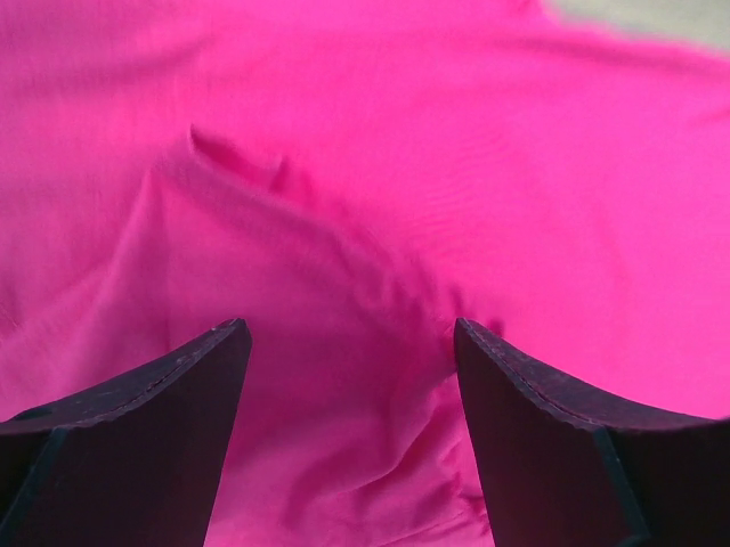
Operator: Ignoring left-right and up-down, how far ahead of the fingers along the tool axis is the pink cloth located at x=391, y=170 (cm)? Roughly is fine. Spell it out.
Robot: Five centimetres
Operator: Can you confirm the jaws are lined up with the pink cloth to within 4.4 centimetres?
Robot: Yep
